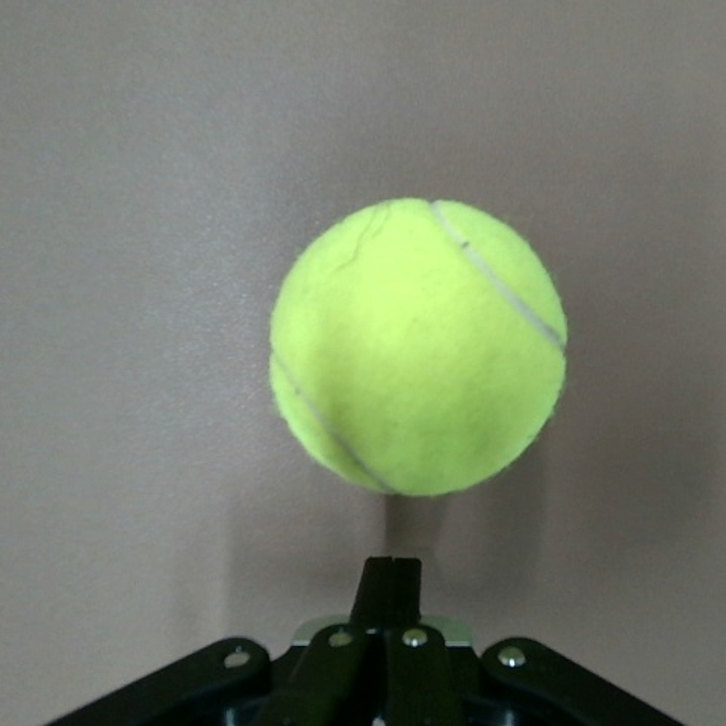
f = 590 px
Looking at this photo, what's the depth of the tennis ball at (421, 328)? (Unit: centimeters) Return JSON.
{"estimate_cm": 11.0}

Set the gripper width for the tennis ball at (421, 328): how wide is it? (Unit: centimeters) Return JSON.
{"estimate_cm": 6.1}

